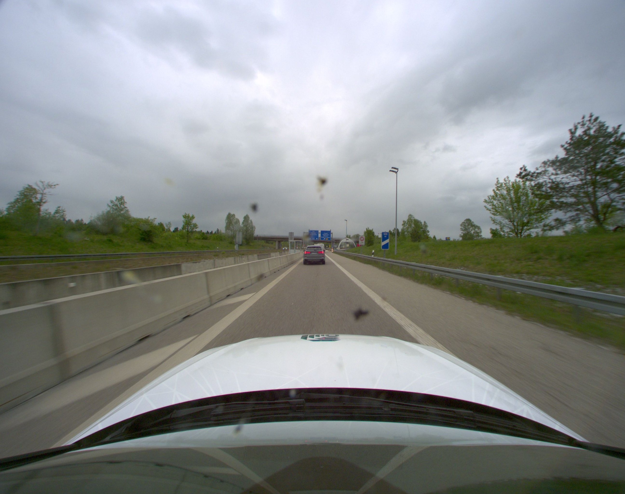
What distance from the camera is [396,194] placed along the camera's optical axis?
27.9 m

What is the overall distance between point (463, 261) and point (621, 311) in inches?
489

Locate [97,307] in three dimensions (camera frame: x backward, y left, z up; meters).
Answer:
(-3.25, 3.06, -0.85)

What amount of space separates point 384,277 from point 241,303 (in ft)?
24.3

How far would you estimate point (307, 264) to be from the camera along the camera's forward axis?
2132 cm

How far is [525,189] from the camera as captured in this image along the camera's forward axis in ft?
74.7

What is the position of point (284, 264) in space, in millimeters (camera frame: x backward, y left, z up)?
(-17927, 2494, -1436)

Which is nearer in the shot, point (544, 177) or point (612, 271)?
point (612, 271)

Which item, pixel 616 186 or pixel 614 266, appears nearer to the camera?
pixel 614 266

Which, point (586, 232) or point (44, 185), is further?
point (44, 185)

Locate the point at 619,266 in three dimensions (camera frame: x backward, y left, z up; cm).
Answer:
(-797, -1030, -70)

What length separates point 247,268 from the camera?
9660mm

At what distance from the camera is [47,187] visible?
938 inches

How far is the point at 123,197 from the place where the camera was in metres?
45.1

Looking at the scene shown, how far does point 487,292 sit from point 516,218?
20869 mm

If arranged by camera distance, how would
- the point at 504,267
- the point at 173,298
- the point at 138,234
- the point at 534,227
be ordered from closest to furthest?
the point at 173,298, the point at 504,267, the point at 534,227, the point at 138,234

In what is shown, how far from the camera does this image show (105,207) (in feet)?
144

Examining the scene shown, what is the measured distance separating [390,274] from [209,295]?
32.3 ft

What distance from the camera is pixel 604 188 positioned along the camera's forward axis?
1379 cm

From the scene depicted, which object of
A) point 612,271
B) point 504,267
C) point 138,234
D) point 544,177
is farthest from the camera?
point 138,234

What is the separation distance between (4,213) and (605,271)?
167ft

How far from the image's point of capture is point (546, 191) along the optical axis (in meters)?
16.8

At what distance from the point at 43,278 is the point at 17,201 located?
39.2 m
